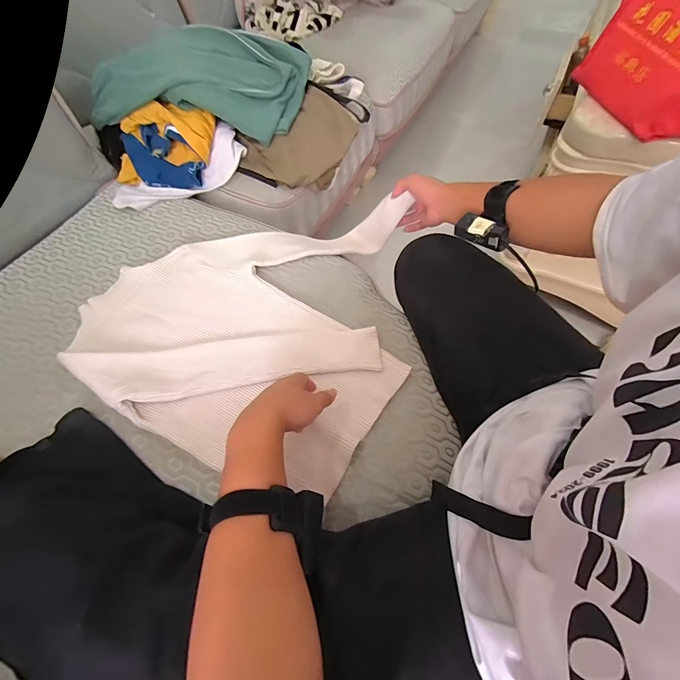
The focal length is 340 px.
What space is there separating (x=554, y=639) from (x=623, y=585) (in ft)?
0.21

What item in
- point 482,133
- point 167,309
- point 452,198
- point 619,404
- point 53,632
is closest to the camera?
point 619,404

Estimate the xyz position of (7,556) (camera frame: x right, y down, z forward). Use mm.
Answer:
(-314, 204, 324)

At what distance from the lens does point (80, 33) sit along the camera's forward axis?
39.33 inches

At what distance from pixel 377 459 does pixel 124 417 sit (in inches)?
14.85

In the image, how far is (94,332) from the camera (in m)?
0.57

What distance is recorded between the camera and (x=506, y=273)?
55.5 centimetres

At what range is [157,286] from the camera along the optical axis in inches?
24.34

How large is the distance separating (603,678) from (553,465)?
0.566ft

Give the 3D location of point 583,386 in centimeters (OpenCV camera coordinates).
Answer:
(25.6, 4.9, 36.0)

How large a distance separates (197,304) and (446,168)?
1.61 metres

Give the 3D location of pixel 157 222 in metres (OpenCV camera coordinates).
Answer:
(-0.378, -0.245, 0.712)

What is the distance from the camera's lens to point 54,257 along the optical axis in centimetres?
67.8

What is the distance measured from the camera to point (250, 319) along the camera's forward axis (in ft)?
1.89

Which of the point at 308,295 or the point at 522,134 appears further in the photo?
the point at 522,134

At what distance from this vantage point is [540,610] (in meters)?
0.23

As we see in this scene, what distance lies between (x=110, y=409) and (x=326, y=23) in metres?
1.34

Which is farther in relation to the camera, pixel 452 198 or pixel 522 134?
pixel 522 134

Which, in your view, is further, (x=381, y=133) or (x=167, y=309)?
(x=381, y=133)

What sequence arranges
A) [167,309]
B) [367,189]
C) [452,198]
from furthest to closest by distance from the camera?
[367,189]
[167,309]
[452,198]

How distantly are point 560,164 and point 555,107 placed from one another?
0.53 meters

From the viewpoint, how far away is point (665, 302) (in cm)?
23.2

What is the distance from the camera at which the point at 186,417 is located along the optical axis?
19.52 inches
